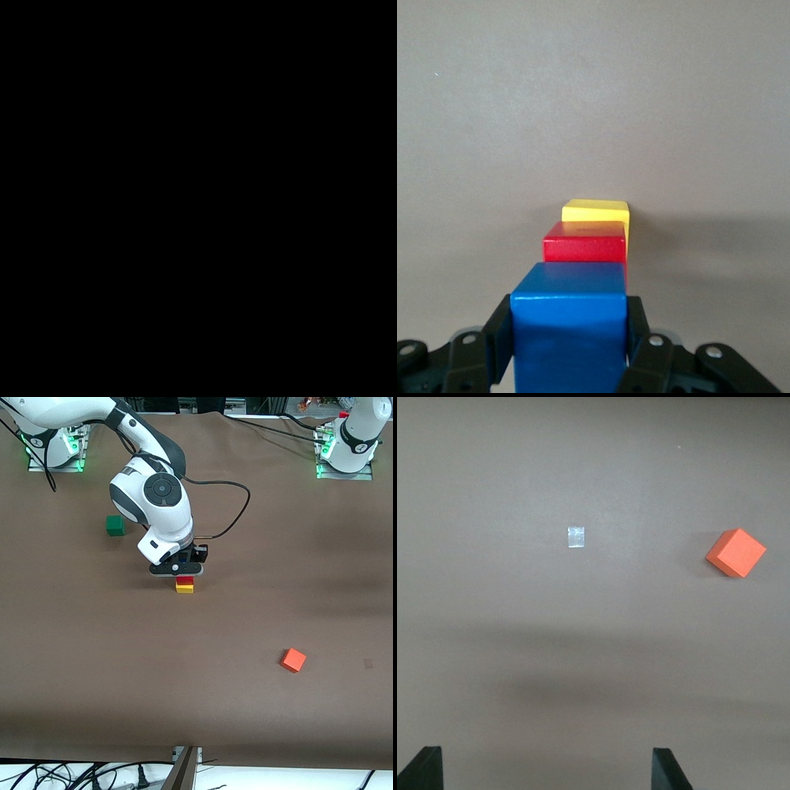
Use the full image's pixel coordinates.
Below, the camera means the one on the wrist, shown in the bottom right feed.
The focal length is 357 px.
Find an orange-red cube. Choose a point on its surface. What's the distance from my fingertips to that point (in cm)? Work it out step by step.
Where the fingertips would meet: pixel (547, 755), depth ≈ 16.4 cm
Orange-red cube: pixel (735, 552), depth ≈ 48.6 cm
Forward = object depth - fingertip depth = 48.6 - 16.4 = 32.2 cm
Right of the fingertips ≈ 23.8 cm
Down from the fingertips ≈ -15.7 cm
Straight-line distance = sqrt(forward^2 + right^2 + down^2) = sqrt(32.2^2 + 23.8^2 + (-15.7)^2) = 43.0 cm
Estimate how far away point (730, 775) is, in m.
0.586
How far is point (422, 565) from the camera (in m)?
0.540
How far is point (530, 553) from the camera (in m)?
0.534
